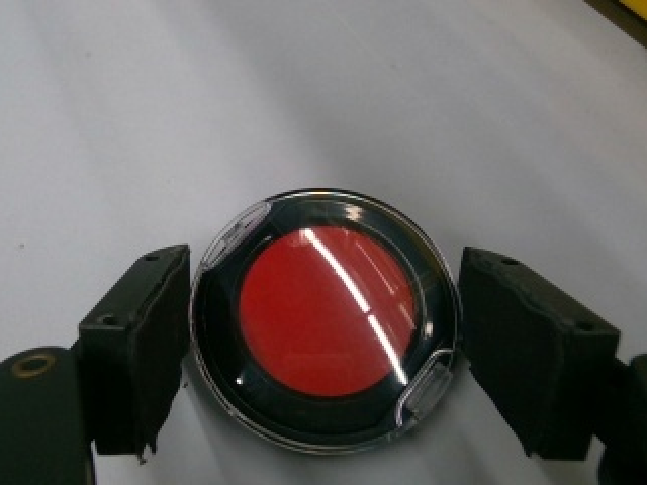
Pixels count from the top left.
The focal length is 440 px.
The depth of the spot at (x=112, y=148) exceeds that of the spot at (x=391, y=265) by 3.9 cm.
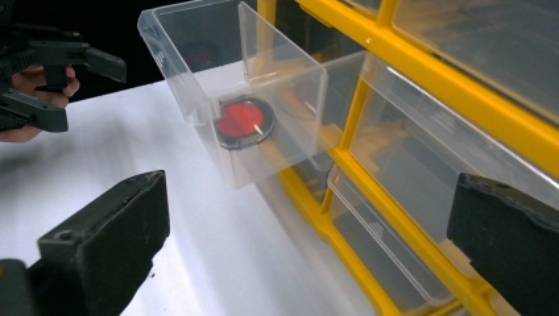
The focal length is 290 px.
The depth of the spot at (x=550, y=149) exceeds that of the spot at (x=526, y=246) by 3.8 cm.
